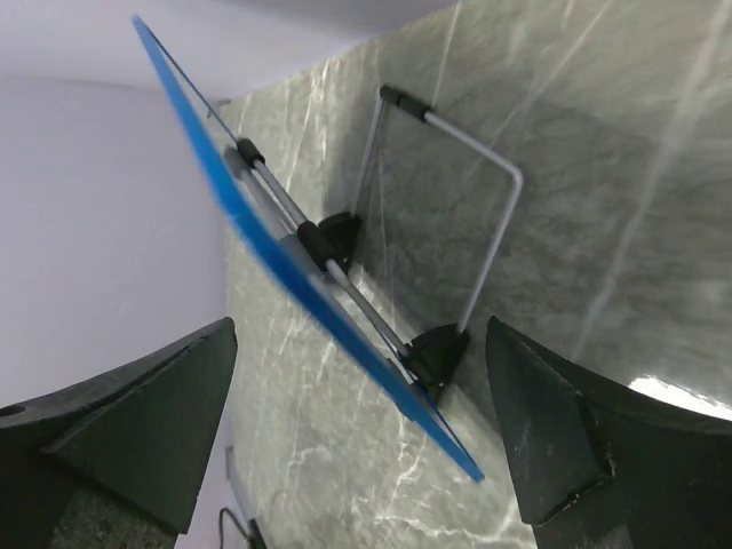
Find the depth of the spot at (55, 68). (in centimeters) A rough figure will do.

61 centimeters

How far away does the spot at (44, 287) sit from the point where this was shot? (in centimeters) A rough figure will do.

74 centimeters

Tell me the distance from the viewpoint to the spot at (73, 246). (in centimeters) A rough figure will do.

74 centimeters

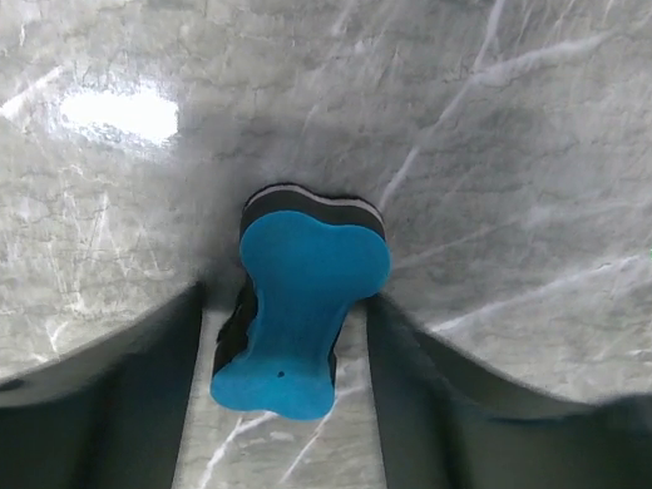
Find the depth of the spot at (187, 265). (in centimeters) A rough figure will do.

14 centimeters

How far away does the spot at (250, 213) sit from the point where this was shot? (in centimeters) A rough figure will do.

12 centimeters

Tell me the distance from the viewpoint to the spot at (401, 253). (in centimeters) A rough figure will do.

14 centimeters

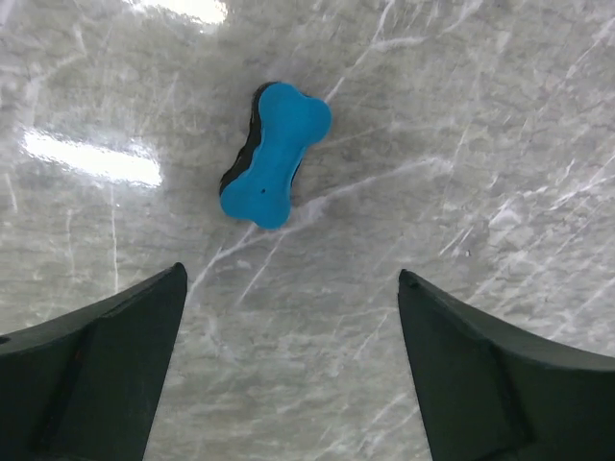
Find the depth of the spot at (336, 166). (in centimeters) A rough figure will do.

22 centimeters

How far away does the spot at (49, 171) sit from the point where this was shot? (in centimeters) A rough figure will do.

19 centimeters

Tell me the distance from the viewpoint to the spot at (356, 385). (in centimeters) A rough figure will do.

30 centimeters

